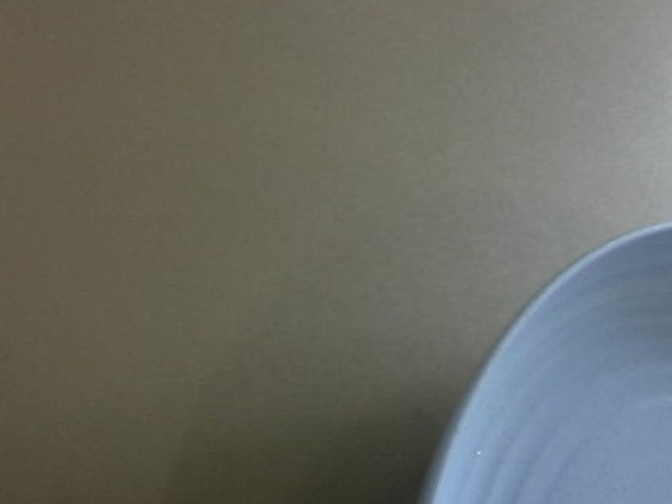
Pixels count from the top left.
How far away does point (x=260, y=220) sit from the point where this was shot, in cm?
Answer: Approx. 20 centimetres
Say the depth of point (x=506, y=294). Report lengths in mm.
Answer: Approx. 227 millimetres
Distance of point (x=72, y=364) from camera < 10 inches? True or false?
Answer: True
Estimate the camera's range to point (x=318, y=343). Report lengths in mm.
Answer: Approx. 199 millimetres
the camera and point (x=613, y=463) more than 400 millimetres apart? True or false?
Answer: False
